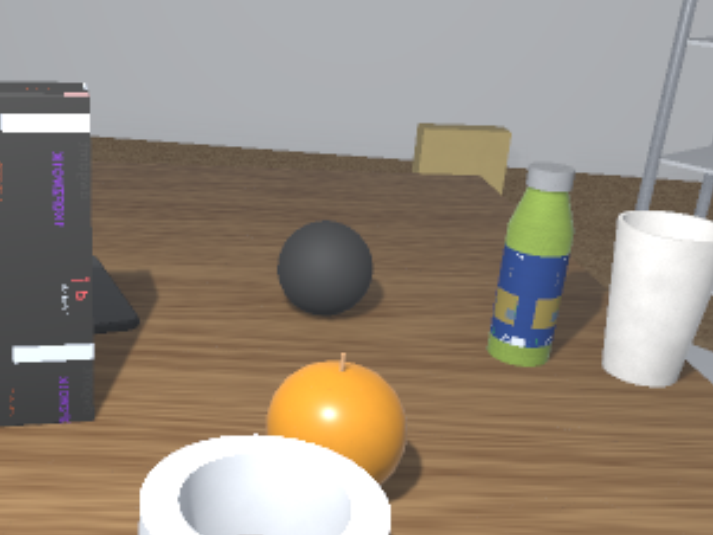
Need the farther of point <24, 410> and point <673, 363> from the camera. point <673, 363>
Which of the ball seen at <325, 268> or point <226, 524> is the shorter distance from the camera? point <226, 524>
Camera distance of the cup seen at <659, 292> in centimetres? 62
